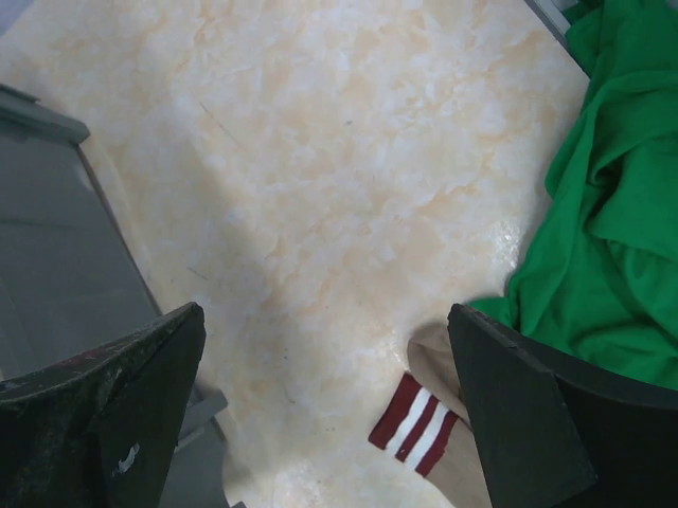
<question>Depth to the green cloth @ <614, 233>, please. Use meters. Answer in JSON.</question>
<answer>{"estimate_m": 0.277}</answer>
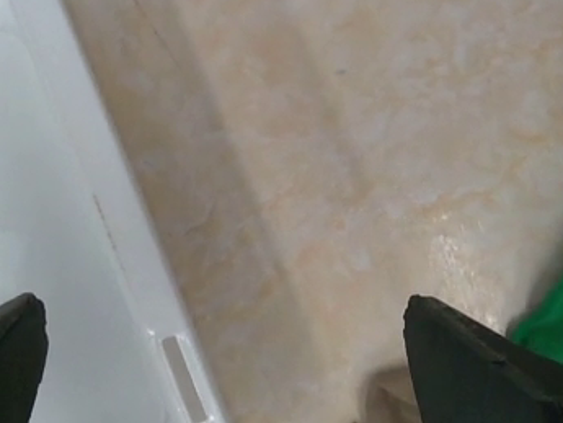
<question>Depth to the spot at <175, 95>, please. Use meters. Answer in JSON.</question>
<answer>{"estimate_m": 0.422}</answer>
